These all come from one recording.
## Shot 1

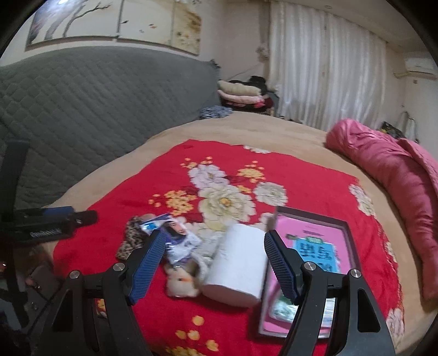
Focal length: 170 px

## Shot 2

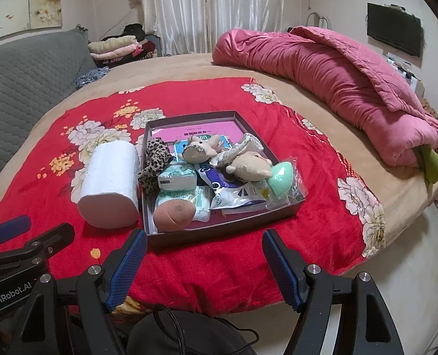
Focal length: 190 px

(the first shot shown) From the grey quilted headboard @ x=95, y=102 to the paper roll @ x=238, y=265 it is 0.784 meters.
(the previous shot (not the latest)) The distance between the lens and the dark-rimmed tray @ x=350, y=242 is 0.309 meters.
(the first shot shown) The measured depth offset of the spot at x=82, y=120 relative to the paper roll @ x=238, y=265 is 0.254 meters.
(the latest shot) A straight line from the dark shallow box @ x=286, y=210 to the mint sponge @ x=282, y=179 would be 0.043 meters long.
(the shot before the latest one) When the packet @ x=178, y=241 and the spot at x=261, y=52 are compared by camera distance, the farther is the spot at x=261, y=52.
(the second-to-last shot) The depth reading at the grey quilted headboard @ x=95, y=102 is 0.515 meters.
